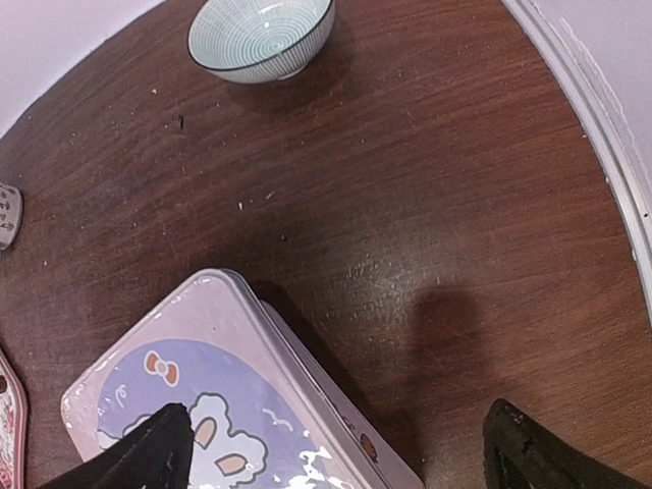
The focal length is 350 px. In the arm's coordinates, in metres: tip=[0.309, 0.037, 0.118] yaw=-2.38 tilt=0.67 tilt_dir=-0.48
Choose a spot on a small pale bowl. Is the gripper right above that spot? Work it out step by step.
Small pale bowl: pixel (248, 41)
Spot straight below the gripper: (382, 372)
Error right in the image ≈ -0.086 m
Error up in the image ≈ 0.239 m
Image right, in the arm's axes = (cos(yaw), sin(yaw)) = (cos(-2.38), sin(-2.38)) = (-0.724, -0.690)
Image up, in the arm's axes = (-sin(yaw), cos(yaw)) = (0.690, -0.724)
Move = error right * image right + error up * image up = -0.086 * (-0.724, -0.690) + 0.239 * (0.690, -0.724) = (0.227, -0.114) m
New position = tip + move = (0.309, 0.037) + (0.227, -0.114) = (0.536, -0.077) m
Distance to move = sqrt(0.227^2 + (-0.114)^2) = 0.254 m
Lined up (within 0.02 m)? 0.254 >= 0.02, so no
